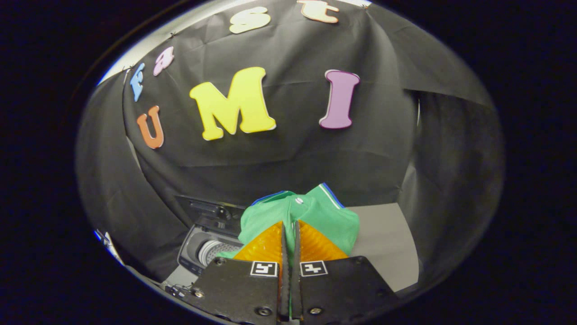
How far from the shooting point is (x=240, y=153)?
65.4 centimetres

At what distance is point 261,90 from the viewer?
0.482m

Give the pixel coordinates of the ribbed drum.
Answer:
(216, 251)

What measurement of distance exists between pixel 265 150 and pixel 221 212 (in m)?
0.358

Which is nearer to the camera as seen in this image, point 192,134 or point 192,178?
point 192,134

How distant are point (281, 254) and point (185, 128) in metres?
0.786

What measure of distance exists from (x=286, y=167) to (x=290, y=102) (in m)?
0.340

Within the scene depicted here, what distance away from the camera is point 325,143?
604 mm

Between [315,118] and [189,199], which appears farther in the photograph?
[315,118]

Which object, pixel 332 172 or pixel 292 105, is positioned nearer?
pixel 292 105

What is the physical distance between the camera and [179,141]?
618 mm

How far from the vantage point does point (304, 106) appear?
0.517 metres

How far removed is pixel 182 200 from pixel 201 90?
53.0 centimetres

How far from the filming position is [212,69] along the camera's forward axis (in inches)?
16.04

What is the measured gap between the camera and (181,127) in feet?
1.870

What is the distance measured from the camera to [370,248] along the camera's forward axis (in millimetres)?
219

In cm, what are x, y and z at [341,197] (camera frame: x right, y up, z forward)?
(26.7, -21.2, 75.3)

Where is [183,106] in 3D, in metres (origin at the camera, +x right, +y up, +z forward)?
(-0.534, 0.324, 0.500)
